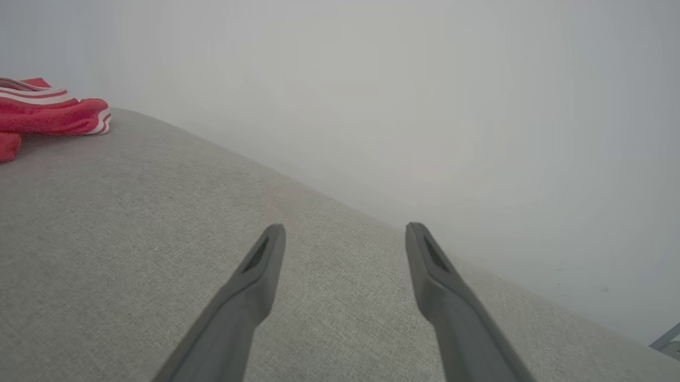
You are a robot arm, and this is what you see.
Checking: how far is the point at x=299, y=88 from my camera right now? Reply in plain English.
It's about 487 millimetres away.
Give me the range from the camera to the point at x=261, y=219. Reply in plain English.
About 309 millimetres from the camera.
I'd like the distance from the camera to the point at x=533, y=261. Reply in plain English.
About 457 millimetres from the camera.
Which is further off, the point at x=373, y=0 or the point at x=119, y=66? Reply in plain English.
Probably the point at x=119, y=66.
Looking at this photo, what's the depth of the point at x=304, y=221? Reply in plain English.
320 millimetres or so.
I want to know how far the point at x=493, y=220 is from the camera. Reply in plain English.
Its depth is about 455 millimetres.
